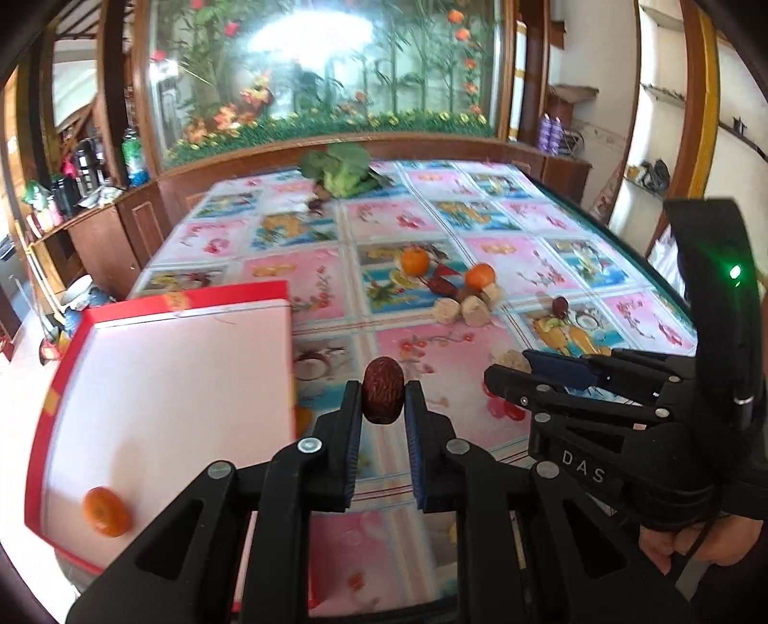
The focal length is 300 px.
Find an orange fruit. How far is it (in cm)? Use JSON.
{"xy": [478, 276], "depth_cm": 26.9}
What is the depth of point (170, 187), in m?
1.023
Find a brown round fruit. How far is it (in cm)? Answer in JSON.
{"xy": [382, 380], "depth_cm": 10.4}
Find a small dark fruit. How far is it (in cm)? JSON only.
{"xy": [558, 304], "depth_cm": 26.2}
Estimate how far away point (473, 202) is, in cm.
48.1
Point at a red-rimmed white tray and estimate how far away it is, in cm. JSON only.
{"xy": [163, 386], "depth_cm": 18.8}
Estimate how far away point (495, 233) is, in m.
0.391
